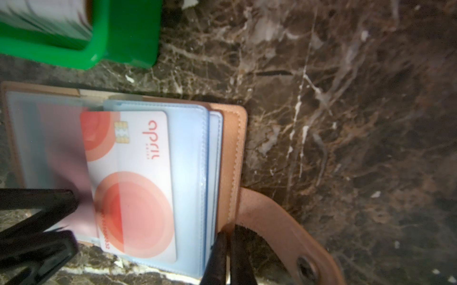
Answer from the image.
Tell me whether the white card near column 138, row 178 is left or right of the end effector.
Left, no doubt.
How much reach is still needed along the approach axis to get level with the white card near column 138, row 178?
The white card near column 138, row 178 is 8 mm ahead.
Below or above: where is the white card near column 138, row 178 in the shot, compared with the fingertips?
In the shot, the white card near column 138, row 178 is above the fingertips.
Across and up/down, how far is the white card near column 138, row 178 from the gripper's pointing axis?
You'd move 49 mm left and 34 mm up.
